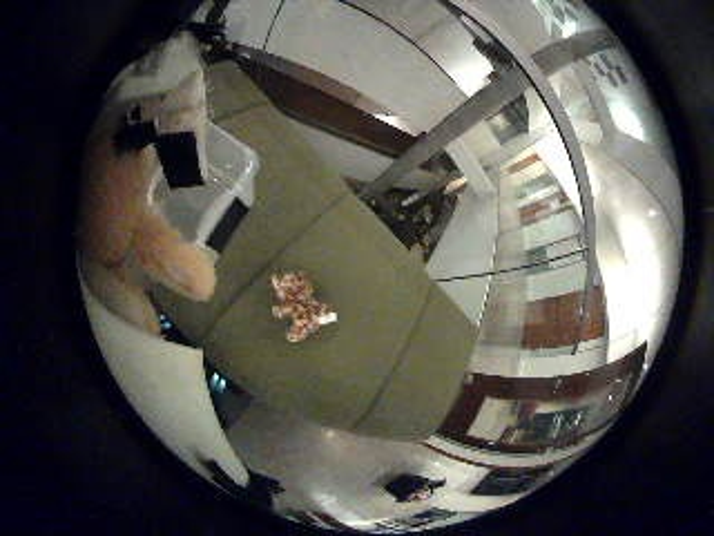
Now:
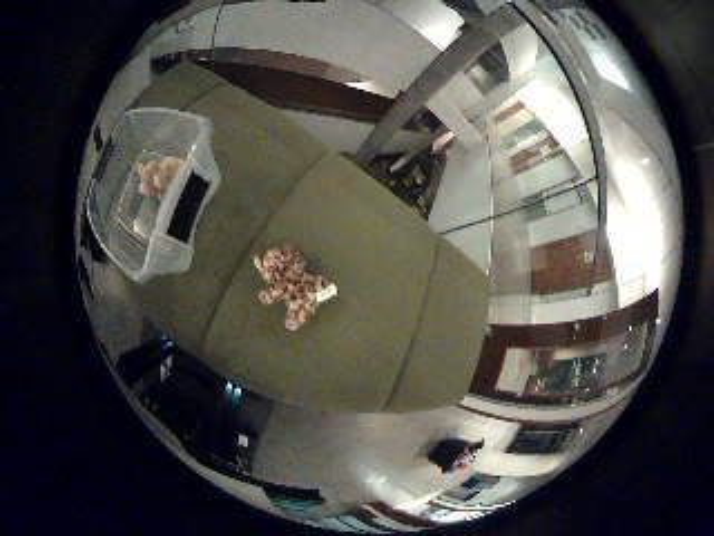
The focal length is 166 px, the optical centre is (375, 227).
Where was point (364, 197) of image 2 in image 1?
[374, 239]
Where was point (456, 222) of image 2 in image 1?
[454, 268]
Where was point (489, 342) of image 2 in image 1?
[467, 390]
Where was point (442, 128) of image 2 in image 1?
[457, 172]
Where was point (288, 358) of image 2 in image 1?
[281, 366]
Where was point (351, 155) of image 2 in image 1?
[367, 184]
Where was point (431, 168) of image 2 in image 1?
[441, 208]
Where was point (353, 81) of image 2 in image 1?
[382, 114]
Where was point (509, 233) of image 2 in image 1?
[508, 284]
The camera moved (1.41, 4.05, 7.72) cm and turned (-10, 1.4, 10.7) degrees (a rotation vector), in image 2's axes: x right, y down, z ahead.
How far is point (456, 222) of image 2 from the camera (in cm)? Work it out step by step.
In image 1: (454, 268)
Lens distortion: small
Corrected for the turn = (454, 268) rotated by (10, -1.4, -10.7) degrees = (451, 224)
Parallax in x = 451 - 456 = -5 px, too small to triangulate
Estimated depth ~ 304.8 cm
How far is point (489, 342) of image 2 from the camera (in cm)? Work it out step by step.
In image 1: (467, 390)
Lens distortion: too large to triangulate
Estimated depth ~ 124.5 cm
